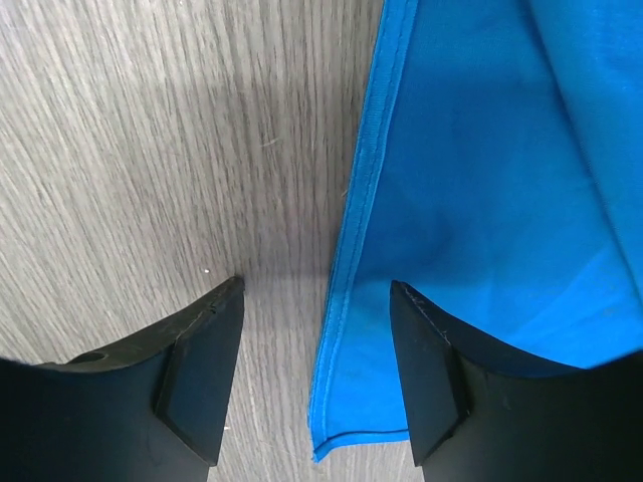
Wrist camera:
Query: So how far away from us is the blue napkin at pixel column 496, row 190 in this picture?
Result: roughly 13.1 centimeters
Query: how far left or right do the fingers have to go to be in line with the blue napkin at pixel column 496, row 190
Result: right: 6.1 centimeters
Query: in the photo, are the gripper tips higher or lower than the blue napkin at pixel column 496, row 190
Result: lower
